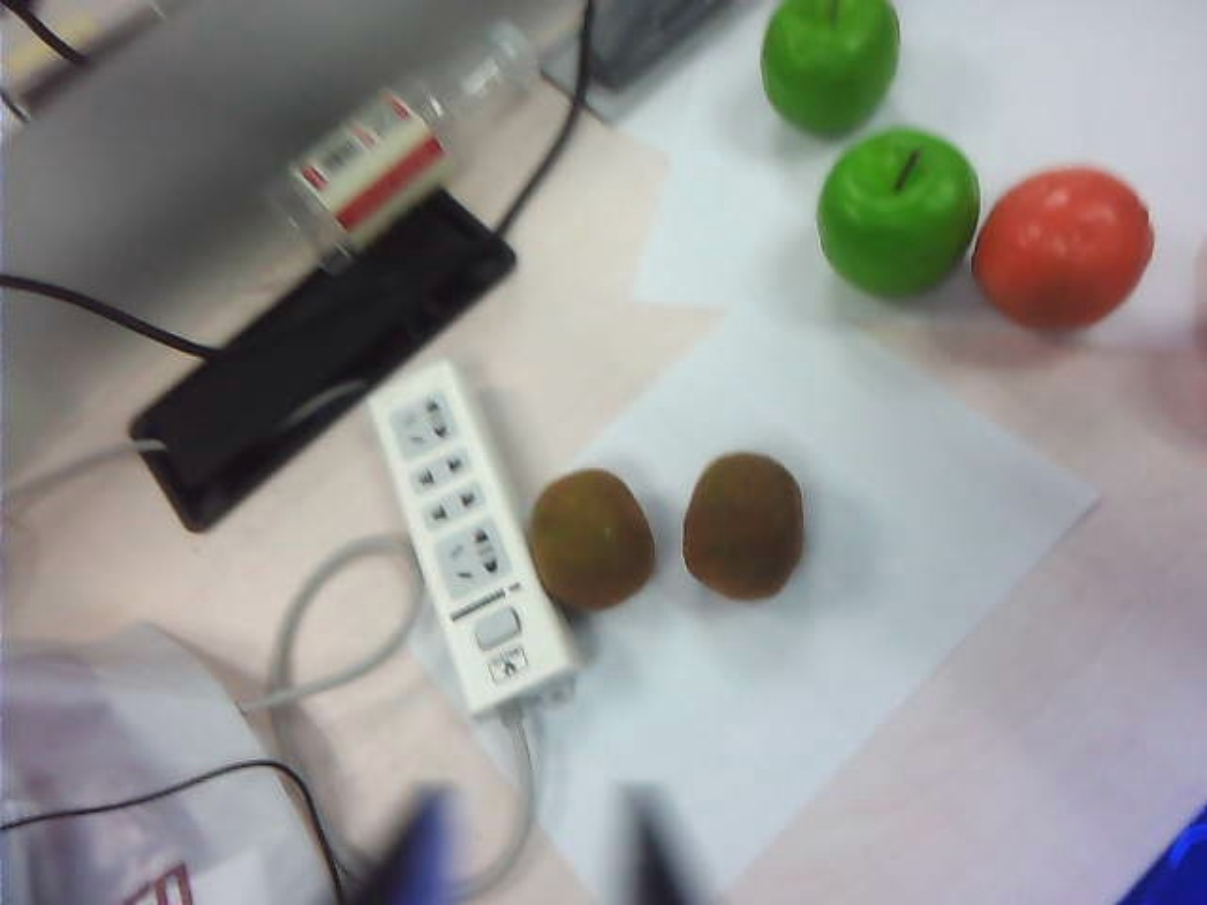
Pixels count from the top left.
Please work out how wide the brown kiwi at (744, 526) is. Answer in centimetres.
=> 5.6 cm
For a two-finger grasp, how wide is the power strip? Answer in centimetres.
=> 5.5 cm
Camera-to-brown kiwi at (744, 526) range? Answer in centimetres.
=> 39.2 cm
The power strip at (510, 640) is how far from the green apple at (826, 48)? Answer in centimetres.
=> 36.3 cm
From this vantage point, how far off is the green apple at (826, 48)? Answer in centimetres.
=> 47.7 cm
